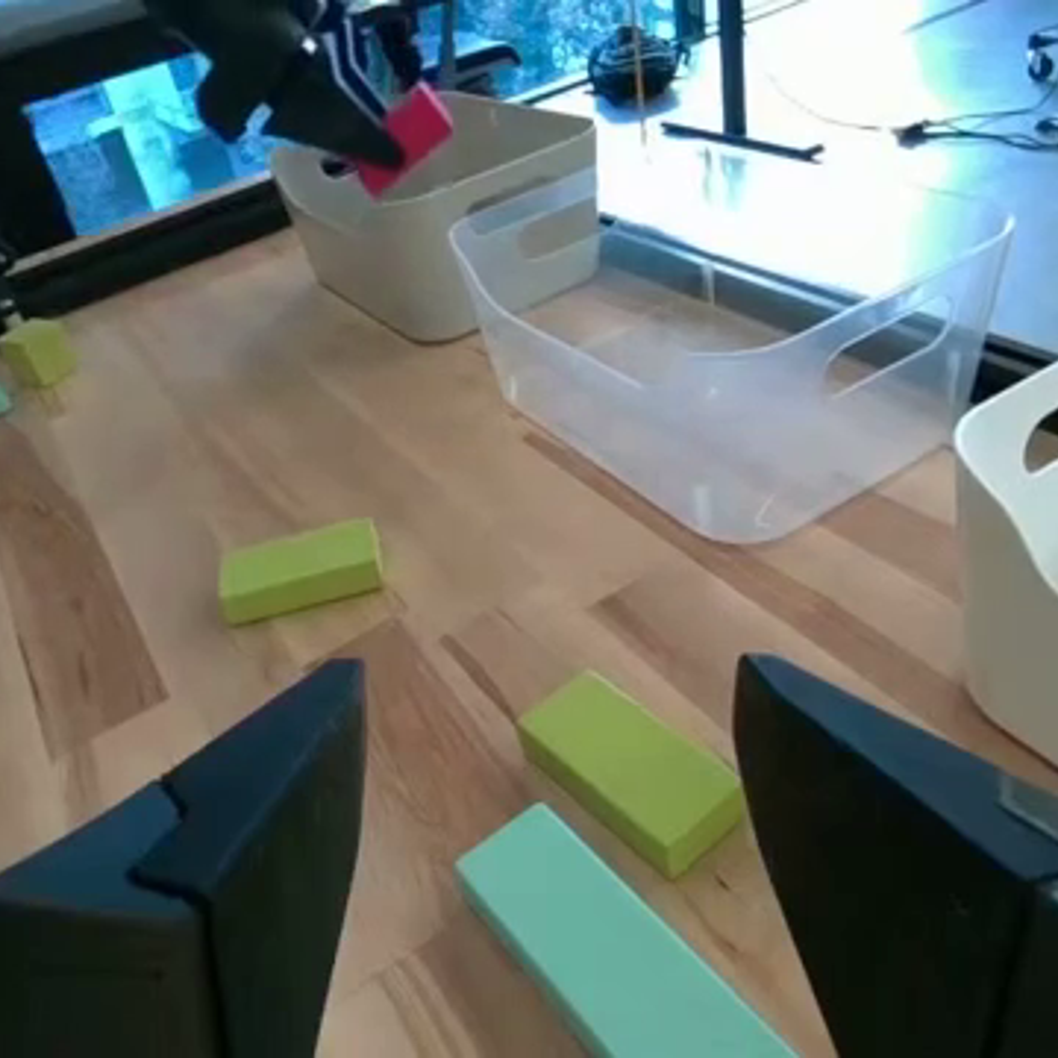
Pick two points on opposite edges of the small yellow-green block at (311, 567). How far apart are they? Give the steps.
Actual size ≈ 6.1 cm
Opposite edges: (221, 591), (378, 551)
Size in the image = √((378 - 221)² + (591 - 551)²) = 162 px
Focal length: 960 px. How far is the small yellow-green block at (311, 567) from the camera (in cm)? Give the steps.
Distance = focal length · actual size / size in the image = 960 · 6.1 / 162 = 36.1 cm
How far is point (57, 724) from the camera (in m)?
0.34
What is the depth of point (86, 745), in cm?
32.7
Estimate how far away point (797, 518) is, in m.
0.34
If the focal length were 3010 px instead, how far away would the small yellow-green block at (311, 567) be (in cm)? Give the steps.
Distance = focal length · actual size / size in the image = 3010 · 6.1 / 162 = 113.3 cm
